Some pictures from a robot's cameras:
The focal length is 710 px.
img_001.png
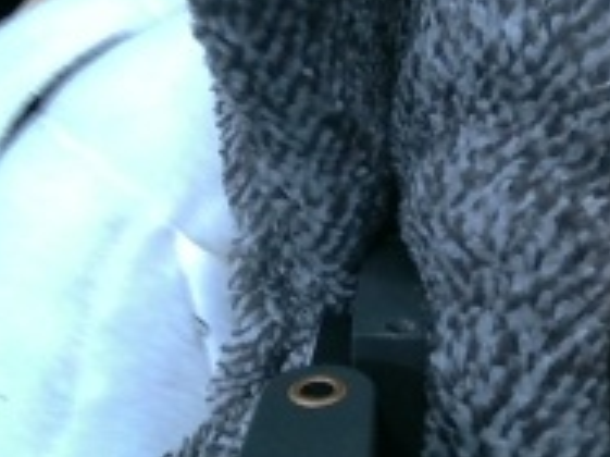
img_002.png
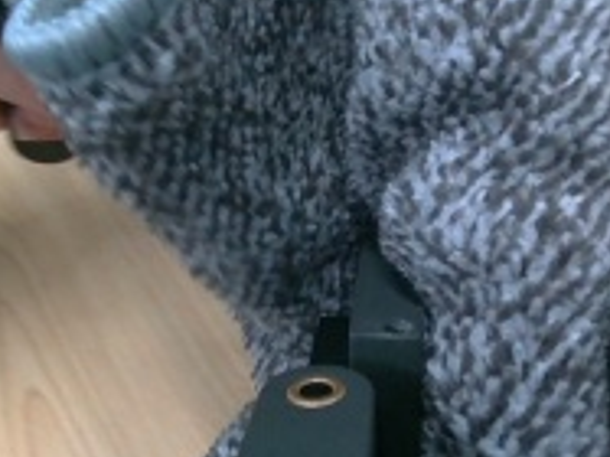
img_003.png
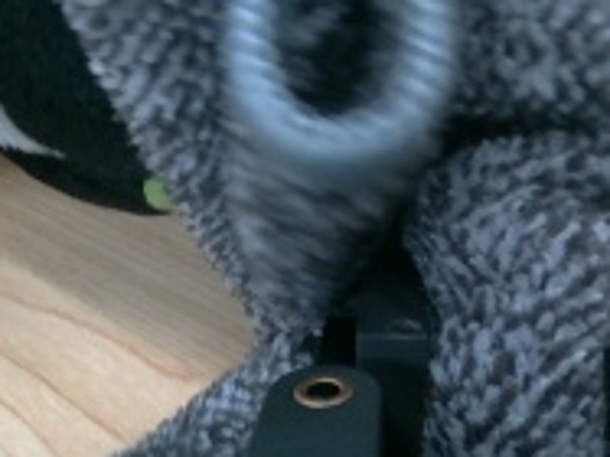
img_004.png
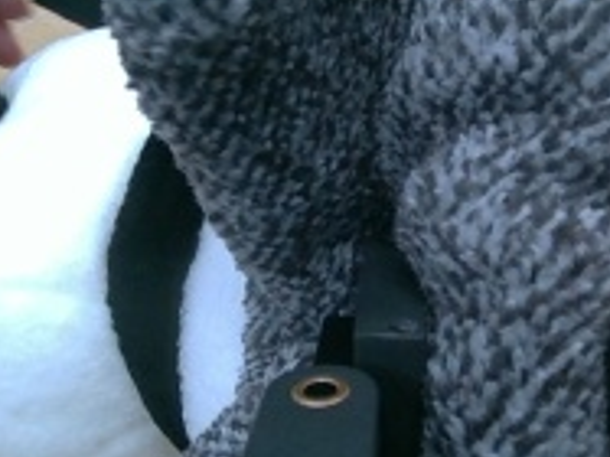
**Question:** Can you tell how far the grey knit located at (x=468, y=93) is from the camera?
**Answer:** 2.9 inches.

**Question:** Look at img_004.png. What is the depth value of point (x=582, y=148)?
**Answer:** 2.7 inches.

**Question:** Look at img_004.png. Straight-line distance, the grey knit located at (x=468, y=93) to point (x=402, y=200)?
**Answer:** 0.6 inches.

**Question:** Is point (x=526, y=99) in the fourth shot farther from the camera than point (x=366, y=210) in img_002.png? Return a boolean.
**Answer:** False

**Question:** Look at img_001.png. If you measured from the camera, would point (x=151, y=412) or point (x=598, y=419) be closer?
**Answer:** Point (x=598, y=419).

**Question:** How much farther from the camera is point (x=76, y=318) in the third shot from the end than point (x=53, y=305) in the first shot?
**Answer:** 4.2 inches.

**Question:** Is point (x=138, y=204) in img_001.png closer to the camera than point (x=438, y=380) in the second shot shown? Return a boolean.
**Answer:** False

